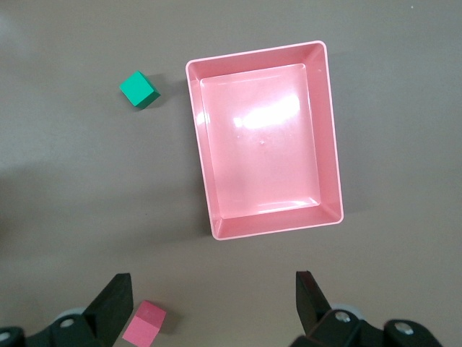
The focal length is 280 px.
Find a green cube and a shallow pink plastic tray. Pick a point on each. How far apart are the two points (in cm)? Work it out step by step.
Green cube: pixel (137, 88), depth ≈ 52.5 cm
Shallow pink plastic tray: pixel (262, 103), depth ≈ 57.3 cm
Offset across the image ≈ 24.1 cm
Depth offset = 57.3 - 52.5 = 4.8 cm
Total distance = √(offset across the image² + depth offset²) = √(24.1² + 4.8²) = 24.6 cm
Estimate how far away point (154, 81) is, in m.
0.570
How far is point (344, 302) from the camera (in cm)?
62.7
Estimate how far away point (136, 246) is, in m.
0.616
